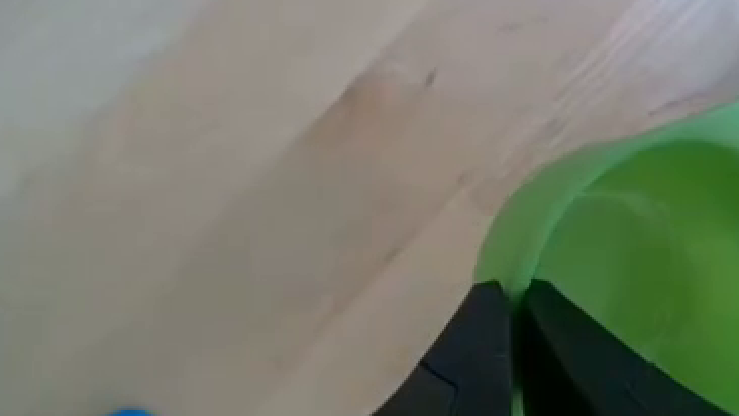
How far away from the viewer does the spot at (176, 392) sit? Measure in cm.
about 20.1 cm
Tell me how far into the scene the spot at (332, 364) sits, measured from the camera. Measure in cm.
about 20.2 cm
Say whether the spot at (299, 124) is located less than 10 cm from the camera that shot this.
no
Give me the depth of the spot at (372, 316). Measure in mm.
about 203 mm
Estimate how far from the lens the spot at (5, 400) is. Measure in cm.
about 20.0 cm
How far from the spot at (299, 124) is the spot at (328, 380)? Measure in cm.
about 7.8 cm
